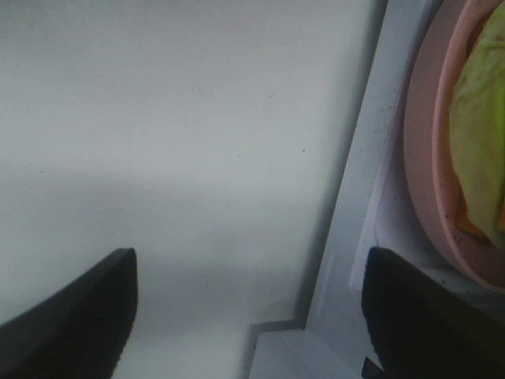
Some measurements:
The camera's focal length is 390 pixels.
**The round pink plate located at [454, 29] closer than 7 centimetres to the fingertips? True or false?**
False

